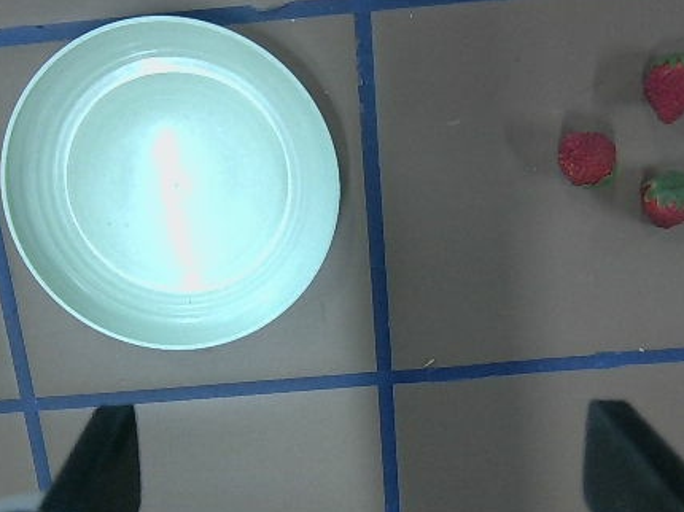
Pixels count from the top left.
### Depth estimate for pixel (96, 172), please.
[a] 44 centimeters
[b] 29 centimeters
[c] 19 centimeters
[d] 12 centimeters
[a] 44 centimeters

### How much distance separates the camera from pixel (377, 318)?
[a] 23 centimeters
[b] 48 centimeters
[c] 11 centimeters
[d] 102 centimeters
[b] 48 centimeters

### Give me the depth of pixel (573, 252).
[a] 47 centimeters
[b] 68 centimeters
[a] 47 centimeters

